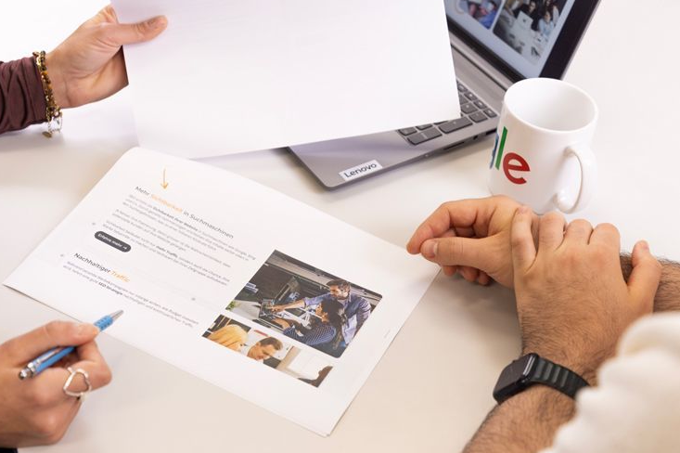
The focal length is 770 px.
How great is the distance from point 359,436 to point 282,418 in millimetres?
72

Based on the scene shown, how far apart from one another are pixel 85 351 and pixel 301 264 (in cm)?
24

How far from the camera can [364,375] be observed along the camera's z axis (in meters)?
0.75

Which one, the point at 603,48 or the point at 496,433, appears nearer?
the point at 496,433

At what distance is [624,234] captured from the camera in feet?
3.08

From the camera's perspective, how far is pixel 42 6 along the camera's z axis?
116 cm

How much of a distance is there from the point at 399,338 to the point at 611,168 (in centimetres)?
42

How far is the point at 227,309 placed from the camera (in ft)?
2.58

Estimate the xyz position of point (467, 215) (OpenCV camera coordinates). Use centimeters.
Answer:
(14, -1, 86)

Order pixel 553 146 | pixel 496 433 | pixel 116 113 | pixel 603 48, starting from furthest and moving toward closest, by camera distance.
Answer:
pixel 603 48 > pixel 116 113 > pixel 553 146 > pixel 496 433

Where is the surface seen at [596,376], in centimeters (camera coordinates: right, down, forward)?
(24, 14, 73)

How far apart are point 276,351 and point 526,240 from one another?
0.92 feet

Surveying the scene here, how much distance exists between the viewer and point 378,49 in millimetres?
934

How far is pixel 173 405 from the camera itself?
0.71 metres

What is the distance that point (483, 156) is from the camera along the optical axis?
3.37ft

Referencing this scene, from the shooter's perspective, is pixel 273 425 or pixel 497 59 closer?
pixel 273 425

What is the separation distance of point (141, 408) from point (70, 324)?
0.33ft

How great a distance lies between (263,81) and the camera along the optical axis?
3.08ft

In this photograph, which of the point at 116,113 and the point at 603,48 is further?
the point at 603,48

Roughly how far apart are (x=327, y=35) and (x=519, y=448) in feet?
1.69

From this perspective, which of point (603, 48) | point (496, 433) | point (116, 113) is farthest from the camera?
point (603, 48)

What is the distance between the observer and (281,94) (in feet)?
3.11

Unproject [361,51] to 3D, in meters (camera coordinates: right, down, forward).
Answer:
(0.03, -0.21, 0.93)
